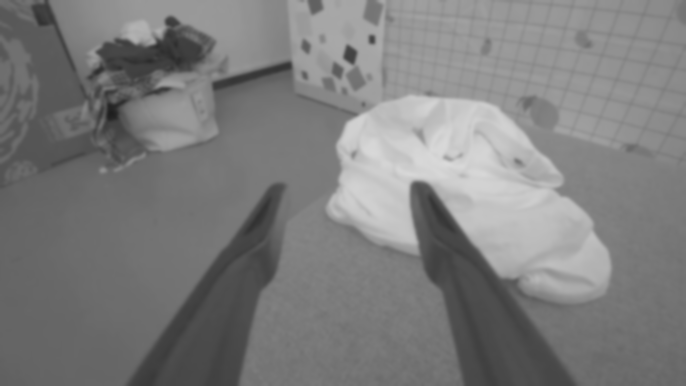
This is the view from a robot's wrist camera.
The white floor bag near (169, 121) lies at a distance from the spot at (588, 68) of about 1324mm.
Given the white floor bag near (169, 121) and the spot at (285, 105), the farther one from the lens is the spot at (285, 105).
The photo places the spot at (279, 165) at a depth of 1105mm.
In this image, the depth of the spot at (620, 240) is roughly 280mm.
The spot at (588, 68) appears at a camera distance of 791mm.
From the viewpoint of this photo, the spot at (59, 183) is 1035mm away.
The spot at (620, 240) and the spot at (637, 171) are 165mm apart.
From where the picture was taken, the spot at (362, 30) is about 1168mm away.
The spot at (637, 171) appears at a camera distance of 378mm.
